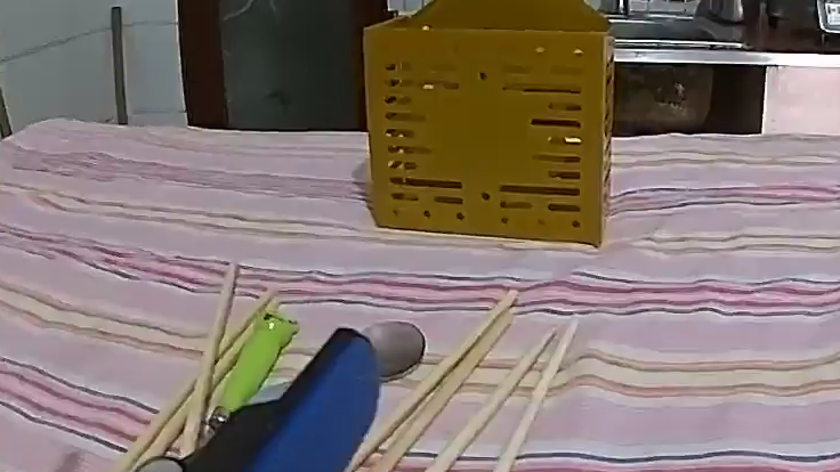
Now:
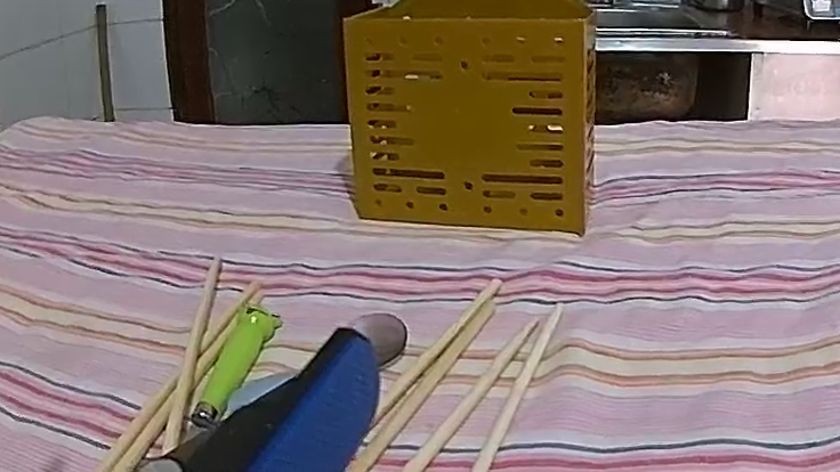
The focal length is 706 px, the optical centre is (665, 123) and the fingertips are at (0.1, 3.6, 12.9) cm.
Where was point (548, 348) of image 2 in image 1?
[566, 358]
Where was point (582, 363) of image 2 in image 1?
[599, 373]
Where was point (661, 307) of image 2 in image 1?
[677, 319]
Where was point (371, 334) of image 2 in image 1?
[382, 341]
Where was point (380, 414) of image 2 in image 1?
[397, 421]
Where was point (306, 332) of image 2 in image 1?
[316, 337]
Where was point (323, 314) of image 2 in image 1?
[339, 320]
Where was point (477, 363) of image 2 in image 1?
[495, 372]
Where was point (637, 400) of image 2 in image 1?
[653, 411]
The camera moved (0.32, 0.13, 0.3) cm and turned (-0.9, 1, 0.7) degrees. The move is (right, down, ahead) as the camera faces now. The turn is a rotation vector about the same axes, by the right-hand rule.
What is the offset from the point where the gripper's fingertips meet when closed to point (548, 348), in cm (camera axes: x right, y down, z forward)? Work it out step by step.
Match in image 1: (566, 358)
Lens distortion: small
Corrected for the turn = (566, 358) rotated by (0.9, -1, -0.7) degrees = (557, 348)
Shift in x = 557 − 548 = 9 px, too small to triangulate
Estimated depth ≈ 29.6 cm
Right of the camera ≈ -5.1 cm
Down from the camera ≈ 9.9 cm
From the fingertips = (right, down, depth) − fingertips = (-5.1, 9.9, 29.6) − (0.1, 3.6, 12.9) = (-5.2, 6.3, 16.7) cm
Between the fingers? no
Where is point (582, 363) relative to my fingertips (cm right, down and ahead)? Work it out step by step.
Match in image 1: (599, 373)
Lens distortion: small
Corrected for the turn = (599, 373) rotated by (0.9, -1, -0.7) degrees = (590, 362)
Shift in x = 590 − 582 = 8 px, too small to triangulate
Estimated depth ≈ 28.5 cm
Right of the camera ≈ -3.5 cm
Down from the camera ≈ 10.2 cm
From the fingertips = (right, down, depth) − fingertips = (-3.5, 10.2, 28.5) − (0.1, 3.6, 12.9) = (-3.6, 6.6, 15.6) cm
Between the fingers? no
